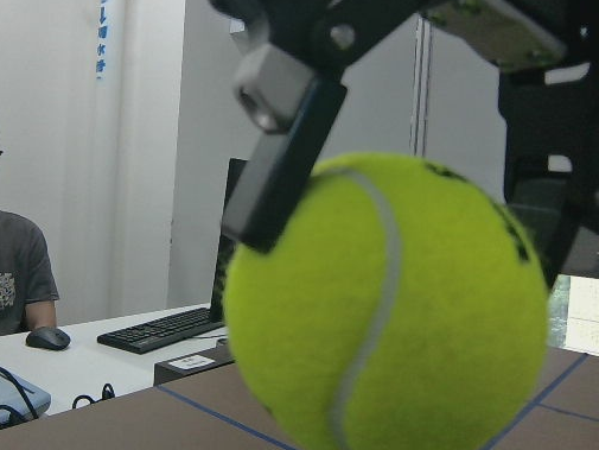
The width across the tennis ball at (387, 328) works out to 64 mm.
